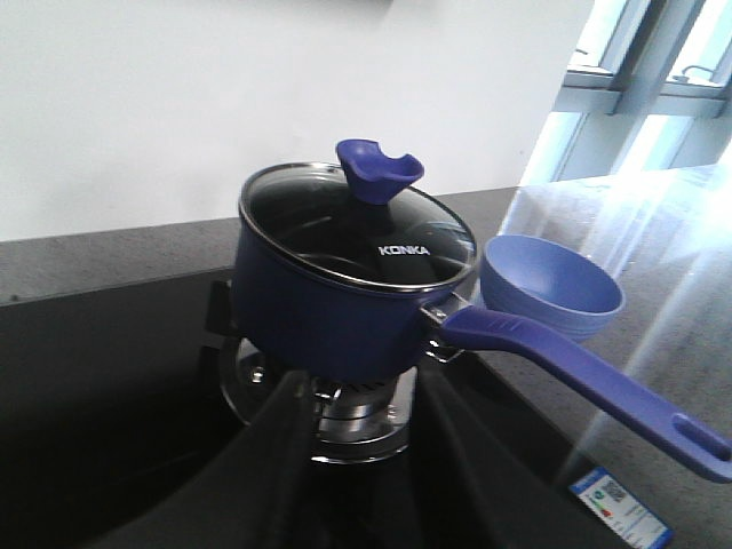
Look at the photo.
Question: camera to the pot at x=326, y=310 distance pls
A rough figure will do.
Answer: 0.33 m

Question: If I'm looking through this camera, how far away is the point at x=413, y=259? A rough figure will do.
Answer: 0.34 m

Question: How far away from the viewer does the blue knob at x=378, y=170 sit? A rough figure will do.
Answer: 0.36 m

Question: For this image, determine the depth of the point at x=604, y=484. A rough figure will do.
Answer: 0.43 m

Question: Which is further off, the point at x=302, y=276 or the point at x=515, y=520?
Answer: the point at x=302, y=276

